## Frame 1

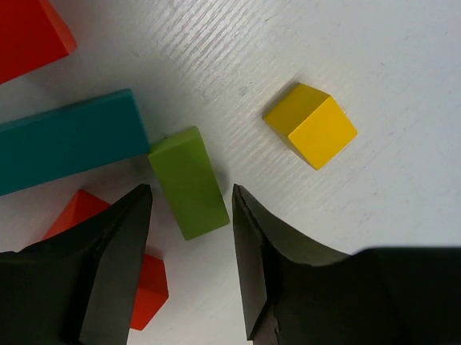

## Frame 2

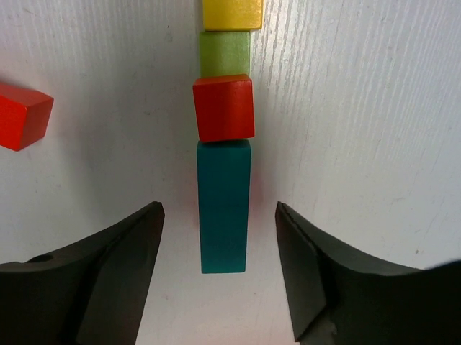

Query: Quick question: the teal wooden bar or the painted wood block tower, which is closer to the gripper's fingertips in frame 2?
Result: The teal wooden bar
